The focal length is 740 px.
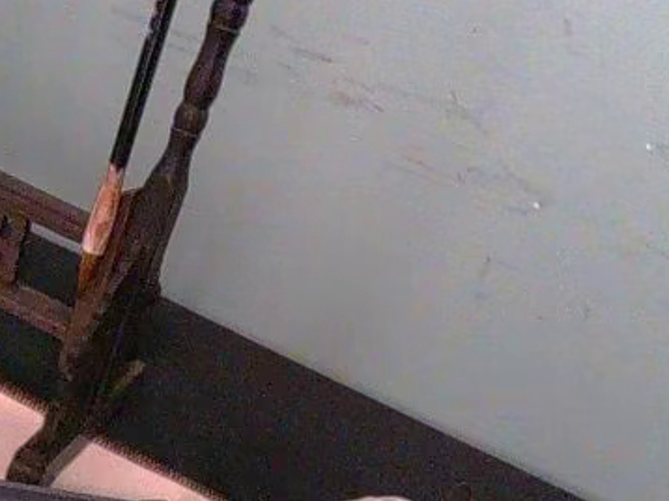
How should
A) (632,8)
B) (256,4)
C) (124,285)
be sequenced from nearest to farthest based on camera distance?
(124,285), (632,8), (256,4)

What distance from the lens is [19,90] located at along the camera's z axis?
0.47 metres

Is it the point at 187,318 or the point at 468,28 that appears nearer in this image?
the point at 468,28

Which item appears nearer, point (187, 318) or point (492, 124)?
point (492, 124)

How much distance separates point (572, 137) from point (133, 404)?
0.28 metres

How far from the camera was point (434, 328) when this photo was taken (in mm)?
458

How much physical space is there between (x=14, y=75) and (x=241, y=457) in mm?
287

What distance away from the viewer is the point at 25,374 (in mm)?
357

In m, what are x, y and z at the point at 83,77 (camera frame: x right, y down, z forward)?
(-0.158, -0.108, 0.458)

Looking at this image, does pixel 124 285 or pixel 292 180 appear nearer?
pixel 124 285

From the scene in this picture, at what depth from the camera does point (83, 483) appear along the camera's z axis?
31.0cm

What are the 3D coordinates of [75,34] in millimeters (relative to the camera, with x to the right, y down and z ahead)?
(-160, -133, 451)

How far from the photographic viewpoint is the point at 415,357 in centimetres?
46.7

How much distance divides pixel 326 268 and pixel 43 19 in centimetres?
23.4

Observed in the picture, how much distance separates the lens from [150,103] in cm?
45.3

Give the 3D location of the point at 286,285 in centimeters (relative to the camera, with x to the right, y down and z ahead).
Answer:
(-3.1, 2.2, 47.0)

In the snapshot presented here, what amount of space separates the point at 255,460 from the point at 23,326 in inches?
5.75

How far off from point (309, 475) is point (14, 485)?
0.18 metres

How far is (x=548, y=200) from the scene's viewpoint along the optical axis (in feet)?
1.39

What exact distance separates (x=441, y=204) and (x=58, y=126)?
24.9 centimetres

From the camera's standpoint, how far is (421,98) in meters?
0.42

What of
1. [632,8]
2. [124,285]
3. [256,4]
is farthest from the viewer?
[256,4]

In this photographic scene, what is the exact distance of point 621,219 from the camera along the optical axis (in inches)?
16.48
